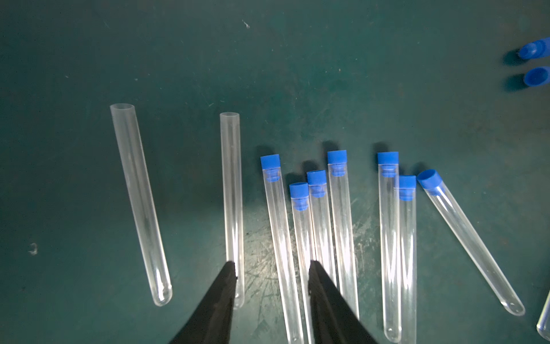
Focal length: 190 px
Query: Compute the depth of the point at (472, 245) in camera coordinates. Use a full sentence.
Result: The z-distance from the camera to the point at (472, 245) is 179 millimeters.
Query: What is the true 3D distance from the point at (281, 262) to the point at (91, 108)? Use a full sentence.
Result: Measured point to point, the point at (281, 262) and the point at (91, 108) are 186 millimeters apart.
Query: depth from camera for the point at (253, 266)
Use a full sentence.
Result: From the viewpoint of this photo, the point at (253, 266) is 160 millimeters away.
Query: How far does the point at (399, 122) lie from the point of view of this shot? Use a full sentence.
Result: As far as I can tell, the point at (399, 122) is 168 millimeters from the camera.
Query: What's the camera's distance to the point at (91, 108)? Use a full sentence.
Result: From the lens, the point at (91, 108) is about 145 millimeters away.
Query: For this image, determine the depth of the point at (281, 262). Use a full sentence.
Result: The distance from the camera to the point at (281, 262) is 161 millimeters.
